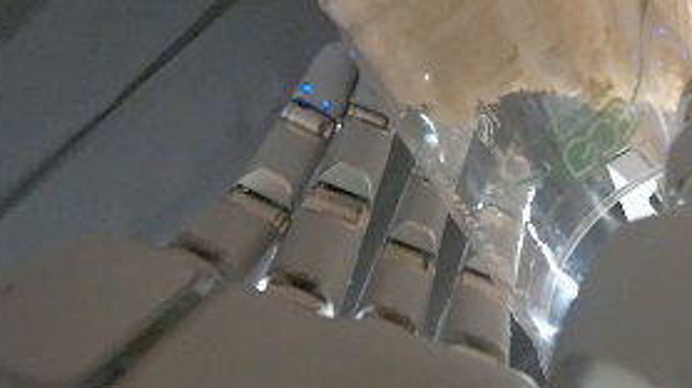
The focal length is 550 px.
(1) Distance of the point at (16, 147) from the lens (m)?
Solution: I'd estimate 0.522 metres.
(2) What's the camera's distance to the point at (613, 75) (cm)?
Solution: Depth: 10.3 centimetres.
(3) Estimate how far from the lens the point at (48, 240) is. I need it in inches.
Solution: Its depth is about 22.4 inches.
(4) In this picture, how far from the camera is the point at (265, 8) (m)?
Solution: About 0.511 metres from the camera.
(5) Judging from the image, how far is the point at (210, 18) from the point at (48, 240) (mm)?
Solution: I get 244 millimetres.
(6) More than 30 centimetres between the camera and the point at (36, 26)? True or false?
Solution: true
